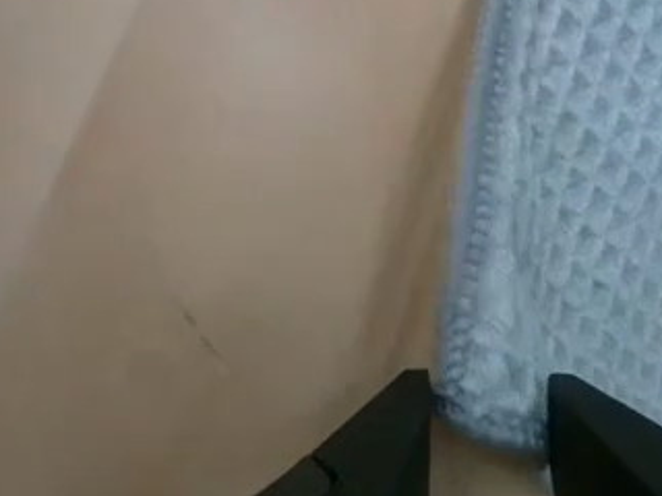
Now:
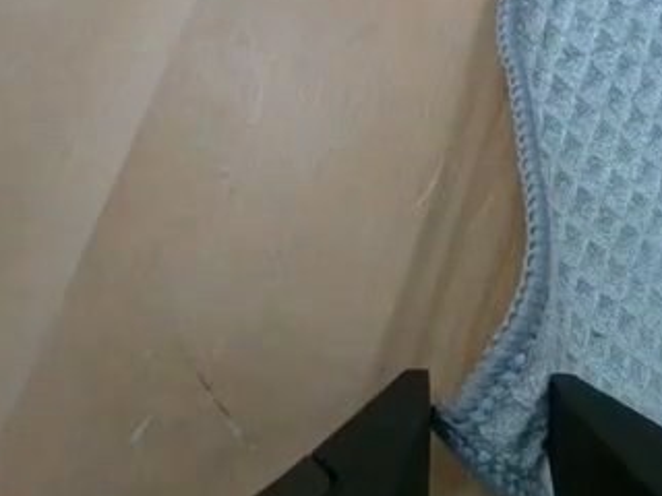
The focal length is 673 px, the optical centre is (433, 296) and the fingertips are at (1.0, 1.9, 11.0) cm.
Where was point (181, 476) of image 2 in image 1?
[165, 415]
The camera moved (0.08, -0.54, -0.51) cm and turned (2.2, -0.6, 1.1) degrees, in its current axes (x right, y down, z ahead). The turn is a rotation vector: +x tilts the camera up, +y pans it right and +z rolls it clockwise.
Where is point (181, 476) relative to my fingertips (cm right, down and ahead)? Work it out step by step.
Match in image 1: (165, 415)
Lens distortion: small
With the camera's turn undone = (165, 415) rotated by (-2.2, 0.6, -1.1) degrees = (174, 446)
Parallax in y = 446 - 476 = -30 px
Pixels from centre = 446 - 296 = 150 px
Depth = (focal length · move down - pixels from centre · move ahead) / parallax = (673 · (-0.54) - 150 · (-0.51)) / (-30) = (-363.42 - (-76.5)) / (-30) = -286.92 / (-30) = 9.6 cm
Right of the camera = (x - centre x) · depth / focal length = (181 - 433) · 9.6 / 673 = -3.6 cm
Down from the camera = (y - centre y) · depth / focal length = (476 - 296) · 9.6 / 673 = 2.6 cm
Offset = (right, down, depth) - fingertips = (-3.6, 2.6, 9.6) - (1.0, 1.9, 11.0) = (-4.6, 0.7, -1.4) cm
Is that point where the fingertips would close? maybe
